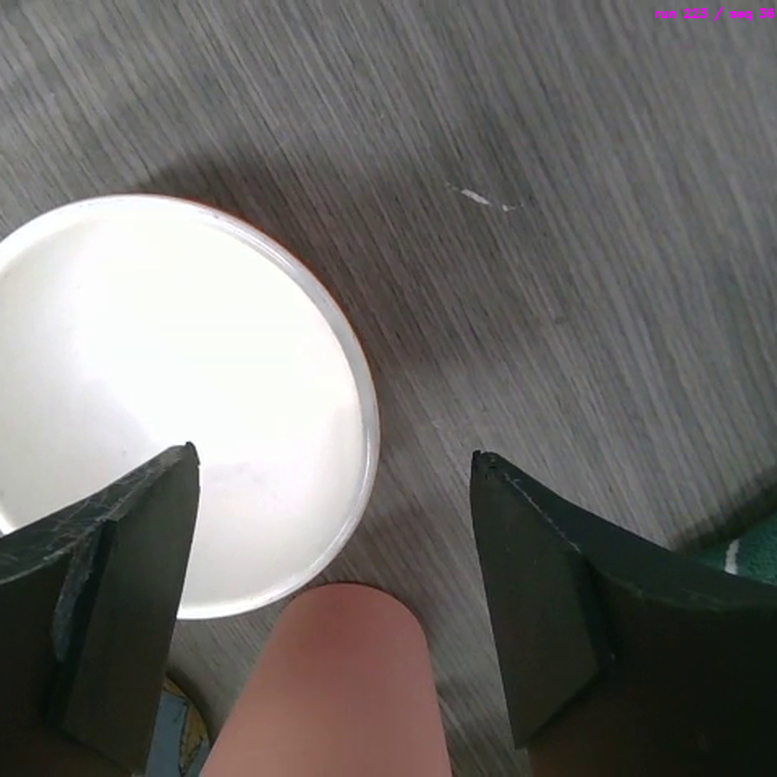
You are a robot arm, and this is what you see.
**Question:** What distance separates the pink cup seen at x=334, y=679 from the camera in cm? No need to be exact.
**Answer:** Around 19 cm.

